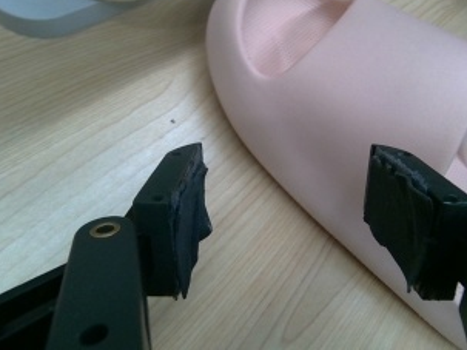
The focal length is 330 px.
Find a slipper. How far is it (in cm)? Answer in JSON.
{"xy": [342, 76], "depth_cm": 14.5}
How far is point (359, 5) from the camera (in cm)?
16.2
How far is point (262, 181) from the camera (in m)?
0.172
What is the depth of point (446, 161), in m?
0.128
